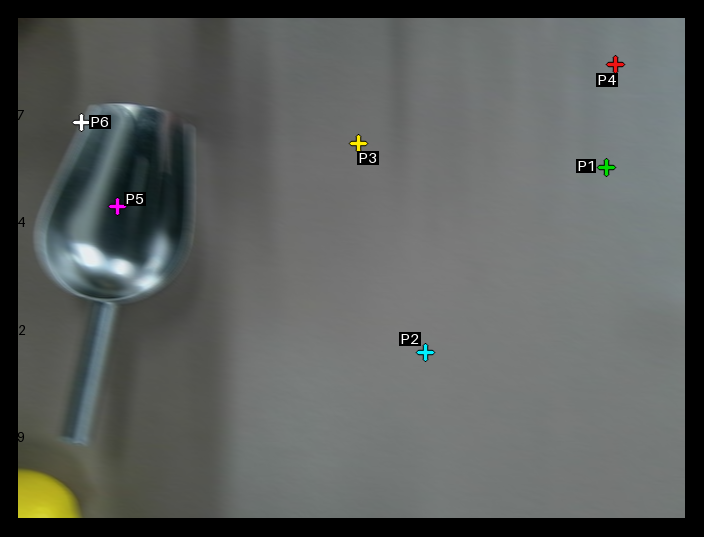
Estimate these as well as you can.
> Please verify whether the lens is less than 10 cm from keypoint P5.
nope
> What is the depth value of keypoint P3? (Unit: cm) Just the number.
37.6
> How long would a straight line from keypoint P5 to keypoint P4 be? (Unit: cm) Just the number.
39.9
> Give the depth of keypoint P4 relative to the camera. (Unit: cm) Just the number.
38.7
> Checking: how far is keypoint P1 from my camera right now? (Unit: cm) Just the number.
39.0
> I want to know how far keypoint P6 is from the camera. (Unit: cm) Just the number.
36.1
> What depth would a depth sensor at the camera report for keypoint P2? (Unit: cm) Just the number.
38.7
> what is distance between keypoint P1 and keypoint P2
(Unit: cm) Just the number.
21.0
